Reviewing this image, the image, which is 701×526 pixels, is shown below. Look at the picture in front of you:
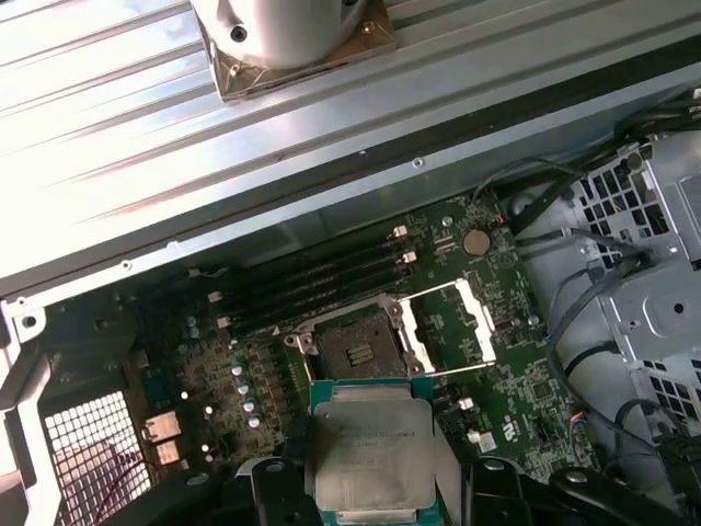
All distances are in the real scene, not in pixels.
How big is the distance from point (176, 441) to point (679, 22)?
52.8 centimetres

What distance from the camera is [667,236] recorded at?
266mm

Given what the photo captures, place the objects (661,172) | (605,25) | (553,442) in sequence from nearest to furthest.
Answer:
(661,172)
(553,442)
(605,25)

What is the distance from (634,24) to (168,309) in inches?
18.01

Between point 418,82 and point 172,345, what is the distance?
0.978 feet

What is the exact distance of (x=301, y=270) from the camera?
13.38 inches

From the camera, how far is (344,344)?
332 mm

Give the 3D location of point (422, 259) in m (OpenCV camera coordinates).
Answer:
(0.058, -0.007, 0.339)

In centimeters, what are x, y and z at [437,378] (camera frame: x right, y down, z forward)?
(6.9, 8.5, 33.2)

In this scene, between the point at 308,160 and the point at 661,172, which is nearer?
the point at 661,172

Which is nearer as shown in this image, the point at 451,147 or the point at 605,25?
the point at 451,147

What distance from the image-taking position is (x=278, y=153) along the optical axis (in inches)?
14.67

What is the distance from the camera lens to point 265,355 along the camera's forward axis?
0.328 meters

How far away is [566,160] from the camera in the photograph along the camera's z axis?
339 millimetres

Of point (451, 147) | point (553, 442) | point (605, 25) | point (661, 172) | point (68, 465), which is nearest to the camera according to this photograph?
point (451, 147)

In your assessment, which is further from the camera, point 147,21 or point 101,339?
point 147,21

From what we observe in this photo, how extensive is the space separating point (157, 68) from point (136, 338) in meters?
0.234

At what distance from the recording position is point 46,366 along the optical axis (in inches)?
8.18

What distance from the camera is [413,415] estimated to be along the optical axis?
0.157 meters

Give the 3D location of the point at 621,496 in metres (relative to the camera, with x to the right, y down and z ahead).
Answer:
(0.062, 0.052, 0.098)

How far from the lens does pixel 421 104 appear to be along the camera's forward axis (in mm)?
371

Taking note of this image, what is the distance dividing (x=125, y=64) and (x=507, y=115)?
1.128 ft

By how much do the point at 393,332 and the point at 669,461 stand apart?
7.63 inches
